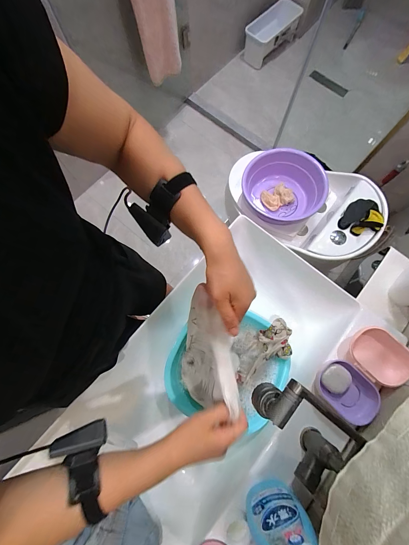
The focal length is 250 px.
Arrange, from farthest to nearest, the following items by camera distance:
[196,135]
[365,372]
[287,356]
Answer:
[196,135] → [287,356] → [365,372]

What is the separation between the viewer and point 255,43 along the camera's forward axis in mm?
1496

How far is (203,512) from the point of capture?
545 millimetres

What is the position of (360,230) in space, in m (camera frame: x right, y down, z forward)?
(0.579, -0.154, 0.923)

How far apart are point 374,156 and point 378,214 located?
445 millimetres

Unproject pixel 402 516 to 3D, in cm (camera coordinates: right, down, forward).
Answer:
(14.0, 17.2, 17.4)

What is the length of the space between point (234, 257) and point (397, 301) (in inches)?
21.37

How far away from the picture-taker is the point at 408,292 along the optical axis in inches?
23.47

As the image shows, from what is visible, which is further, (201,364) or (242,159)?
(242,159)

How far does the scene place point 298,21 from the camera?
149.2 cm

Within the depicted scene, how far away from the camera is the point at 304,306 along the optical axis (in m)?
0.68

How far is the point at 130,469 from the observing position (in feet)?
1.07

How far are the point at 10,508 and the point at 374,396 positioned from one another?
2.028 ft

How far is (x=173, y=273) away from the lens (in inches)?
56.63

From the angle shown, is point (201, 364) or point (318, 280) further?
point (318, 280)

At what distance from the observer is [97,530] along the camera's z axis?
0.42m

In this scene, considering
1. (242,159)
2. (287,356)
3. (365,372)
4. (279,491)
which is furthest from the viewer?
(242,159)

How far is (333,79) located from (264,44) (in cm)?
52.4

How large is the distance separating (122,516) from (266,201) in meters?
1.04

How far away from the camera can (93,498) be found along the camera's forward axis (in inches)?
11.91

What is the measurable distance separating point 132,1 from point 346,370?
1394 millimetres

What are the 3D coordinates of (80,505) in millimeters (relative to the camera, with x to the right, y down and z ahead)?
(-148, 278, 298)

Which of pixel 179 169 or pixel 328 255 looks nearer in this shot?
pixel 179 169
